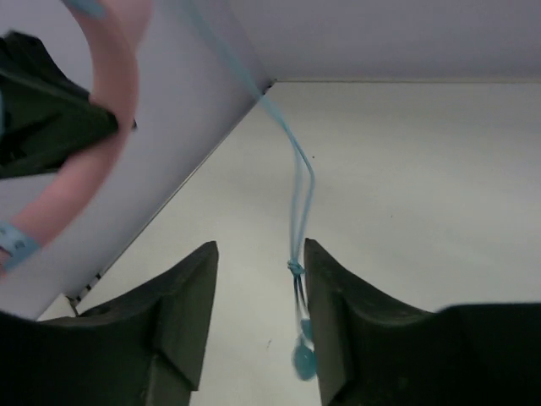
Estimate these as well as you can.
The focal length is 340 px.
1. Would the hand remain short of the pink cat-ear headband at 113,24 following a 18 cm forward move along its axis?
No.
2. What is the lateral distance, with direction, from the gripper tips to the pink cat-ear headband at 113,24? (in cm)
Left by 6.9 cm.
